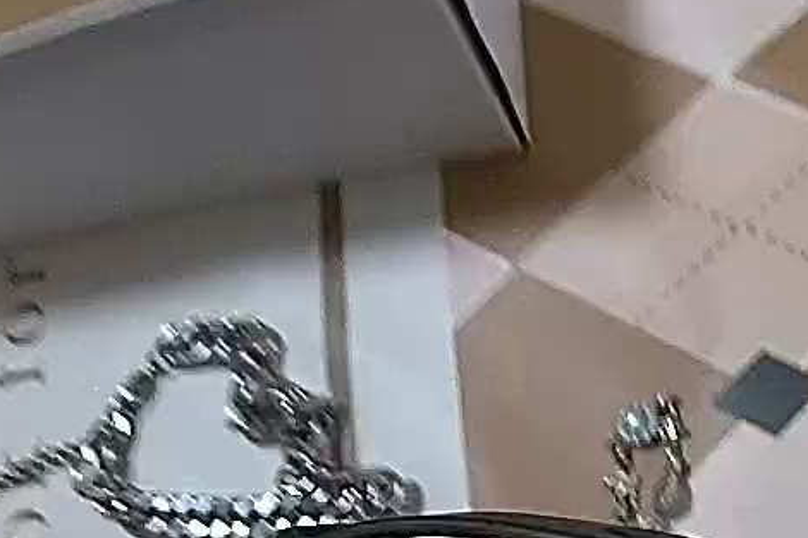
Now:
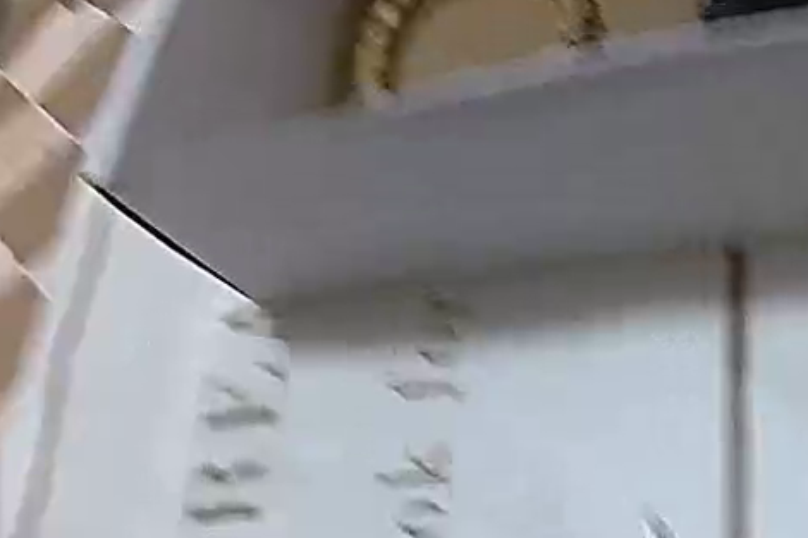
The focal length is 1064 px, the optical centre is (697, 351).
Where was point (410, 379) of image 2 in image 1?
out of view
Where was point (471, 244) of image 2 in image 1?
[37, 208]
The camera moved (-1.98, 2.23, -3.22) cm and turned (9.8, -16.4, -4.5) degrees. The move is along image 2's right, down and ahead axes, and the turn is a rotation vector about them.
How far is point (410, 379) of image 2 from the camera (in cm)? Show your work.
In image 1: out of view, so can't triangulate
Estimated depth ≈ 25.4 cm
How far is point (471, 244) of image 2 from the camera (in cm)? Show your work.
In image 1: (37, 208)
Lens distortion: too large to triangulate
Estimated depth ≈ 24.3 cm
